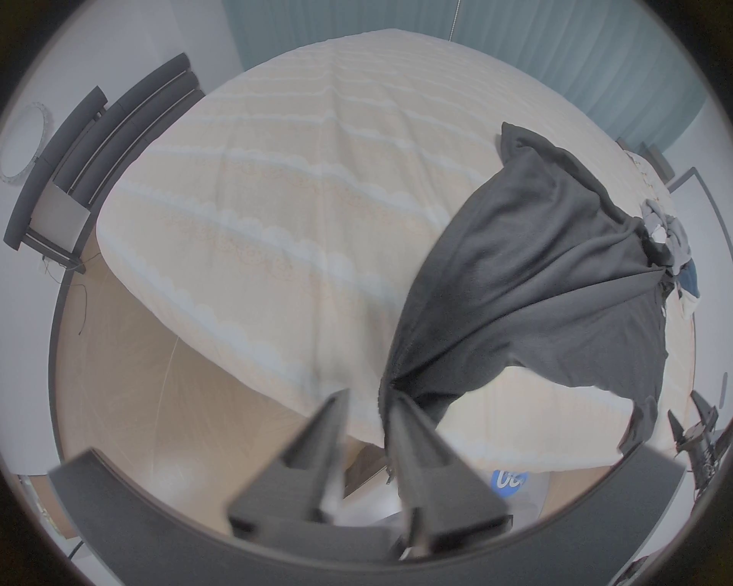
How long would a straight line from the spot at (310, 360) to the spot at (430, 224) be in cm? Digits only.
Answer:
12.9
Guess how far the spot at (404, 325) is from the lens. Give it in cm. Digits only.
Answer:
11.9
The spot at (430, 224) vs the spot at (310, 360), which is nearer the lens?
Answer:
spot at (310, 360)
